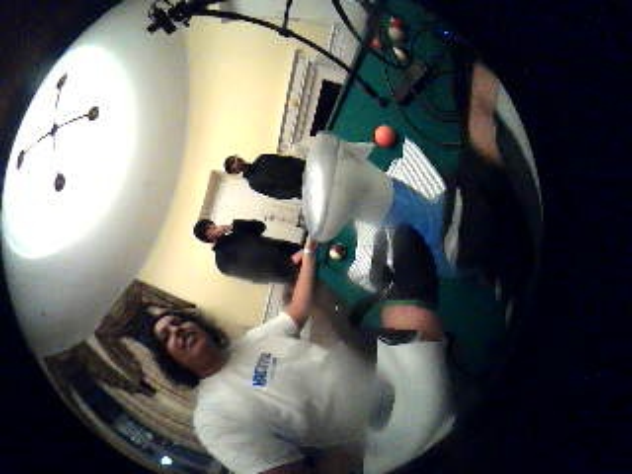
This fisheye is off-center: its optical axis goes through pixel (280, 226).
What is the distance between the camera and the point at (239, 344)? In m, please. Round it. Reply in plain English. 0.4 m, roughly.
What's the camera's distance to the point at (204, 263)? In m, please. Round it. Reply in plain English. It's roughly 2.5 m from the lens.
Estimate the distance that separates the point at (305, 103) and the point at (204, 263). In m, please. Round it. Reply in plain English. That's roughly 3.1 m.
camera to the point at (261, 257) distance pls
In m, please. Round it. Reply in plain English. About 1.2 m.
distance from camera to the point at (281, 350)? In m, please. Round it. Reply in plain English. The depth is 0.4 m.
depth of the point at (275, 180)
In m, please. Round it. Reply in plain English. 1.3 m, roughly.
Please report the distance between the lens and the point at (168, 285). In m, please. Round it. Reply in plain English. Maybe 2.3 m.
